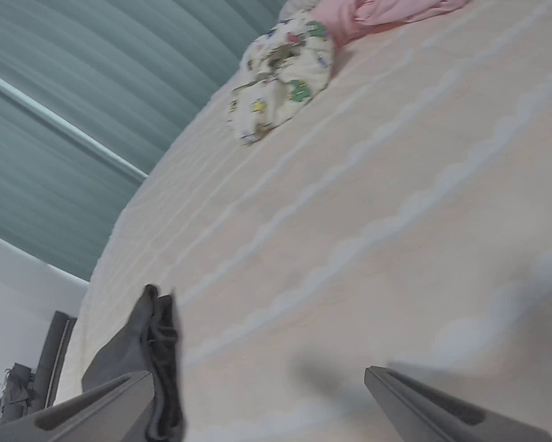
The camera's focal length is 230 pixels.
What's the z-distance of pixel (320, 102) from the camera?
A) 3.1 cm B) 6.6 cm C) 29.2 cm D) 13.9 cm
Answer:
C
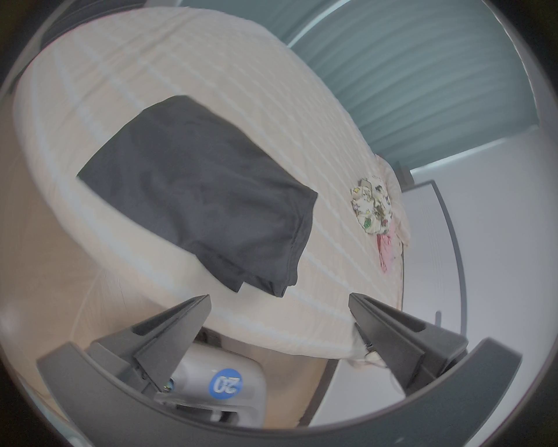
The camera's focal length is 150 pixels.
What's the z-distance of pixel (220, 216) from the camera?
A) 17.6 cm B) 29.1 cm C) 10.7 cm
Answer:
A
